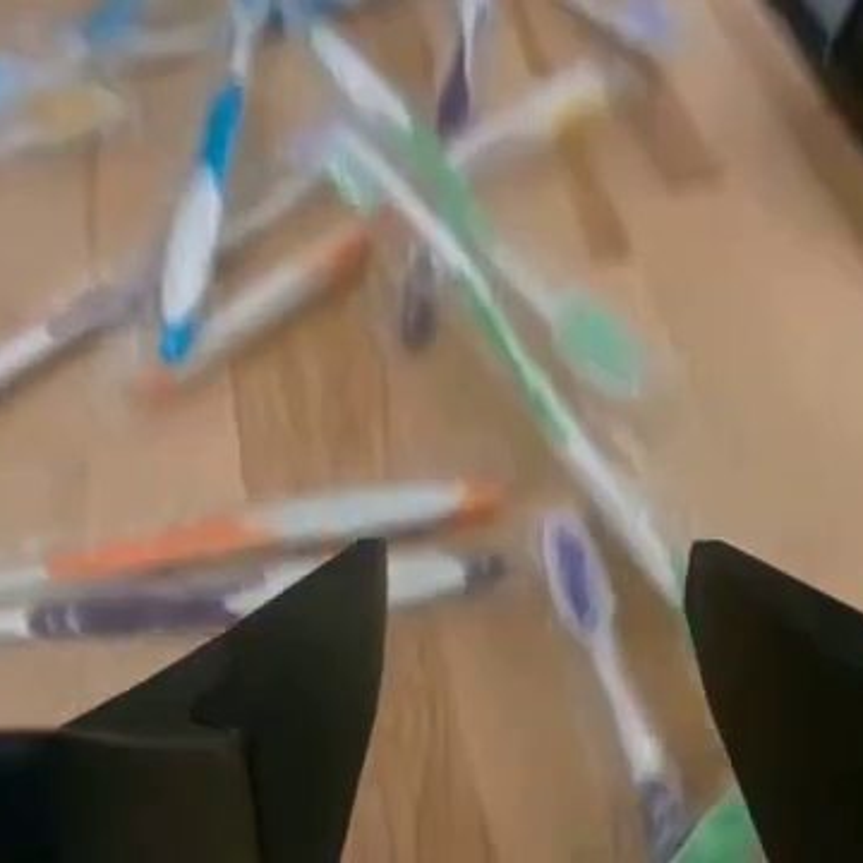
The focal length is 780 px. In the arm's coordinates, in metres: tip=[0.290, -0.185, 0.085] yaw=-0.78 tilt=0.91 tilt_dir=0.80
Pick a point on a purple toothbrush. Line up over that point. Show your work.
Purple toothbrush: pixel (600, 648)
Where the gripper would land: (525, 718)
Gap right in the image ≈ 0.018 m
Gap up in the image ≈ 0.017 m
Image right, in the arm's axes = (cos(yaw), sin(yaw)) = (cos(-0.78), sin(-0.78)) = (0.711, -0.703)
Image up, in the arm's axes = (-sin(yaw), cos(yaw)) = (0.703, 0.711)
Move = gap right * image right + gap up * image up = 0.018 * (0.711, -0.703) + 0.017 * (0.703, 0.711) = (0.025, -0.001) m
Target = tip + move = (0.290, -0.185) + (0.025, -0.001) = (0.315, -0.186) m
Length of the move = sqrt(0.025^2 + (-0.001)^2) = 0.025 m
Lined up before the move (within 0.02 m)? 0.025 >= 0.02, so no
